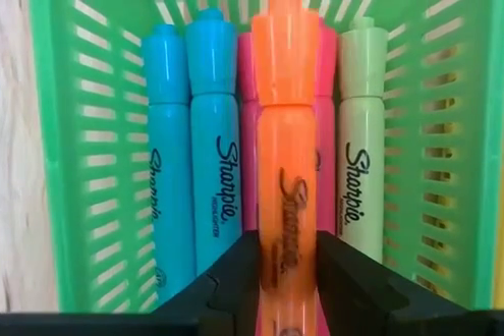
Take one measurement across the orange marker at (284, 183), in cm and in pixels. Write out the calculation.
Physical span ≈ 1.5 cm
Edges: (258, 183), (316, 183)
Apparent span = 316 - 258 = 58 px
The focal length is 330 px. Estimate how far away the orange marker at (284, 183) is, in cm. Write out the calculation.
Distance = focal length · physical span / apparent span = 330 · 1.5 / 58 = 8.5 cm
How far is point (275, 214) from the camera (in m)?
0.088
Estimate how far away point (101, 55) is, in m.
0.100
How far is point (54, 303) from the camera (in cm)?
14.6
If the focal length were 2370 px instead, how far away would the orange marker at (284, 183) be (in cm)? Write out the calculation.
Distance = focal length · physical span / apparent span = 2370 · 1.5 / 58 = 61.3 cm
